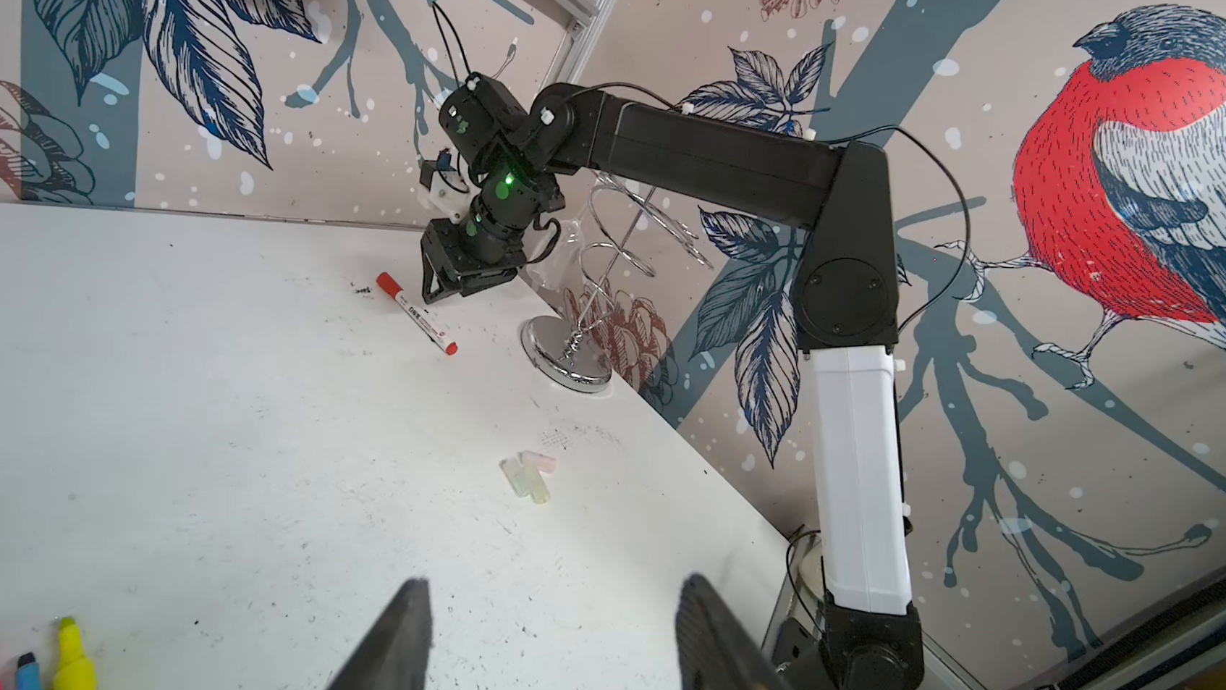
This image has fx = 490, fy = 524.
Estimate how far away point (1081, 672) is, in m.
0.555
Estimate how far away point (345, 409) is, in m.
0.454
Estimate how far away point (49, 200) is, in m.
0.494
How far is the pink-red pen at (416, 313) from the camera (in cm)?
65.2
